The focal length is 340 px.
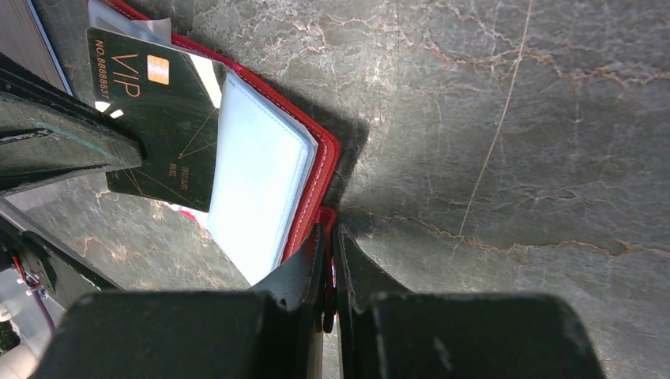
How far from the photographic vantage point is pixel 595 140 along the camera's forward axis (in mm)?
92

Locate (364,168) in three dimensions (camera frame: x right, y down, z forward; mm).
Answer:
(12, -9, 133)

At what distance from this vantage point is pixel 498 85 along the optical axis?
0.322 feet

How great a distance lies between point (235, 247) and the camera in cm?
18.4

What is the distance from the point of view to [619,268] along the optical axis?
0.335 feet

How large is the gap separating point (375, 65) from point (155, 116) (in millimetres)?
107

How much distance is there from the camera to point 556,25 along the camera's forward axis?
8.6 centimetres

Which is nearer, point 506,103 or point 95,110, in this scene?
point 506,103

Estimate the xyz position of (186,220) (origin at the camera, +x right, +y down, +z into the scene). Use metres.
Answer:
(-0.093, 0.019, 0.216)

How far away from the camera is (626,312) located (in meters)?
0.106

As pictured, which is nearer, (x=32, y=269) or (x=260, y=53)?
(x=260, y=53)

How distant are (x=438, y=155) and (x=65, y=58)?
9.15 inches

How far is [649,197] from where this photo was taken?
91mm

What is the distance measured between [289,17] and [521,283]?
4.96 inches

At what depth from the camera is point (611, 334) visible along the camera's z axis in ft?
0.365

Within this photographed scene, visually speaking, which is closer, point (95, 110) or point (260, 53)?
point (260, 53)
